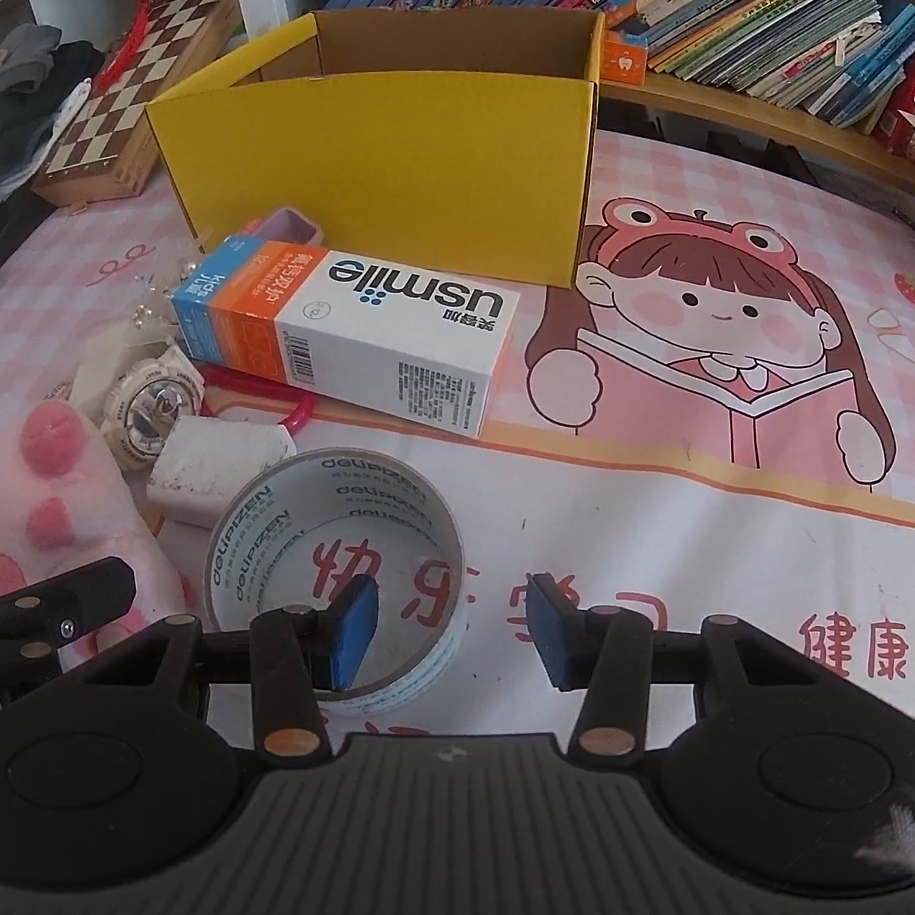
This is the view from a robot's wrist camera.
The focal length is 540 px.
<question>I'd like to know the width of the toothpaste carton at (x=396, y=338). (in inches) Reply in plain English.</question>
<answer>In reality, the toothpaste carton at (x=396, y=338) is 2.5 inches wide.</answer>
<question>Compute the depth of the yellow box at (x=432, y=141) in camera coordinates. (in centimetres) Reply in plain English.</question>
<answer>Along the camera's viewing axis, the yellow box at (x=432, y=141) is 21.4 centimetres out.</answer>
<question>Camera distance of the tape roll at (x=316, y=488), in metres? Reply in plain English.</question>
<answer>The range from the camera to the tape roll at (x=316, y=488) is 0.188 metres.</answer>
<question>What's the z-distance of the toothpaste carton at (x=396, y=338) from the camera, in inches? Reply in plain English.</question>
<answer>Relative to the camera, the toothpaste carton at (x=396, y=338) sits at a depth of 7.8 inches.</answer>
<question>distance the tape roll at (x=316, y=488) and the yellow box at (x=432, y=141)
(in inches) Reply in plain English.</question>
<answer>A straight line from the tape roll at (x=316, y=488) to the yellow box at (x=432, y=141) would be 6.4 inches long.</answer>
